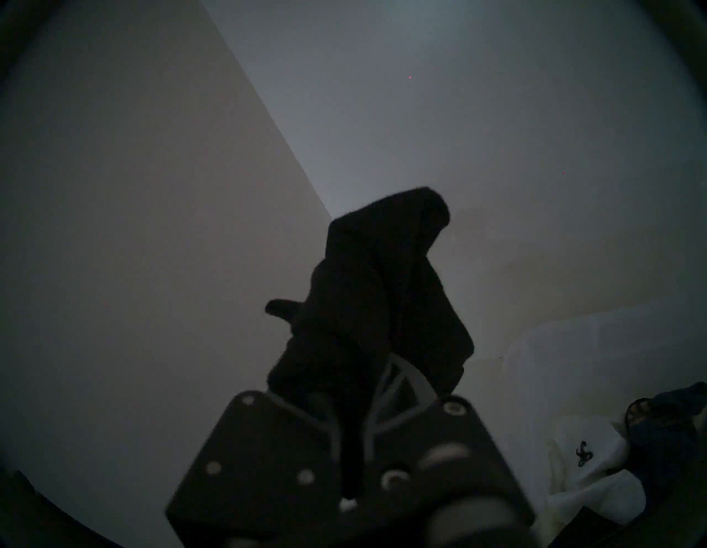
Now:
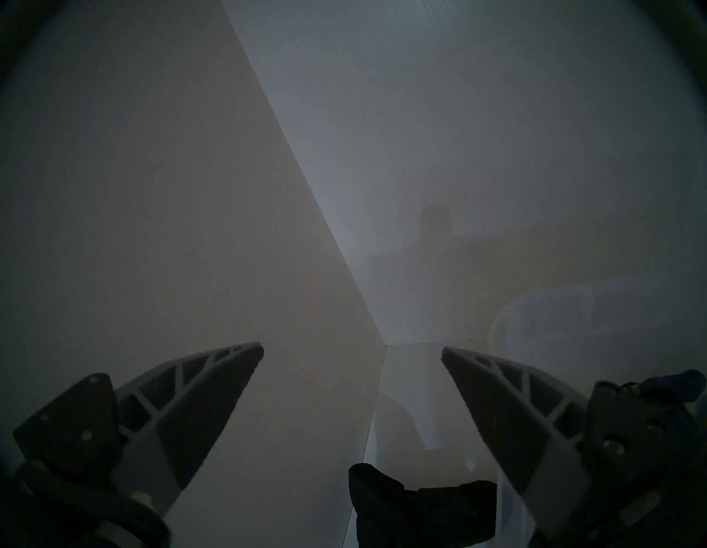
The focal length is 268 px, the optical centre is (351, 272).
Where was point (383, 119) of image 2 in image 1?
[400, 167]
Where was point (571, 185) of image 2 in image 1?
[584, 210]
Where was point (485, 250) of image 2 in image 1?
[506, 275]
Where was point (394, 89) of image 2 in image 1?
[408, 140]
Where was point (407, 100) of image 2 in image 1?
[421, 149]
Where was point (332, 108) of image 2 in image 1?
[353, 162]
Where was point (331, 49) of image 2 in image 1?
[348, 109]
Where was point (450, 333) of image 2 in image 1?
[479, 352]
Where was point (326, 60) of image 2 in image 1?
[345, 119]
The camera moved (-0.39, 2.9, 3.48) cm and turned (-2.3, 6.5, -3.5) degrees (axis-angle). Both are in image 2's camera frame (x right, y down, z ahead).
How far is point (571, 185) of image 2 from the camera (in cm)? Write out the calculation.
In image 1: (584, 210)
Lens distortion: too large to triangulate
Depth by eye: about 26.2 cm
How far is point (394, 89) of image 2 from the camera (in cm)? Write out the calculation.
In image 1: (408, 140)
Lens distortion: too large to triangulate
Depth by eye: about 25.0 cm
